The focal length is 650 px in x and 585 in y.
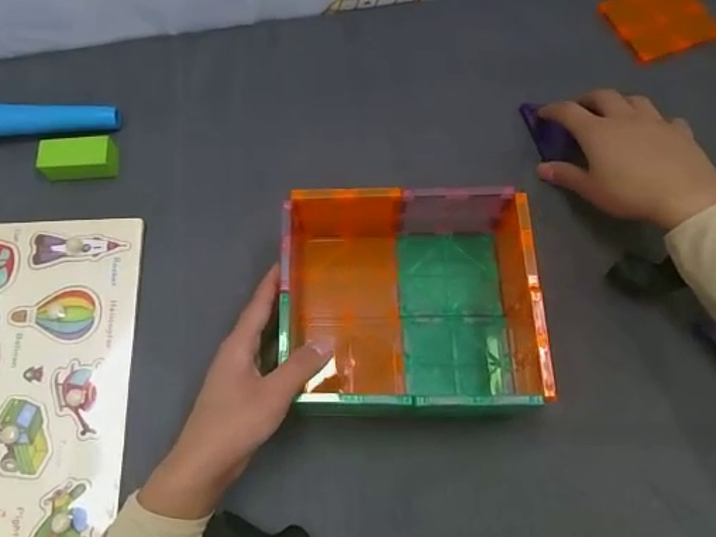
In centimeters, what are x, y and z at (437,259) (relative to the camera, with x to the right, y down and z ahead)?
(6.0, -0.8, 51.6)

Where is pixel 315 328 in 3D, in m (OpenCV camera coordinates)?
(-0.032, 0.050, 0.488)

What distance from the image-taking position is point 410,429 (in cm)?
47.1

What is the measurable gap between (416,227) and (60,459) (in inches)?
12.91

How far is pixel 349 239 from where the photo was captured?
1.663 feet

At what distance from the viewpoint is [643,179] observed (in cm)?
43.5

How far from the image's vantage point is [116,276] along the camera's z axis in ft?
1.652

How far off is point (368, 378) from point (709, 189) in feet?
0.836

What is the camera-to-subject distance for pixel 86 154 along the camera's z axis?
0.510 meters

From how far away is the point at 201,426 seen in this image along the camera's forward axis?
1.225 feet

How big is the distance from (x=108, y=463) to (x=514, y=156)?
1.345 ft

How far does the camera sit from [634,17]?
594 mm

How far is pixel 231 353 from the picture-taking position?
399mm

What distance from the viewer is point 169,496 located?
0.363 metres

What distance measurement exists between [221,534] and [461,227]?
0.971 ft

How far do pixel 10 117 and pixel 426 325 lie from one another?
40.3 cm

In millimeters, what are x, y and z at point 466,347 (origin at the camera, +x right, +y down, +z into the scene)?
(77, 63, 486)

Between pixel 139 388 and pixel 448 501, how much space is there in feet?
0.773
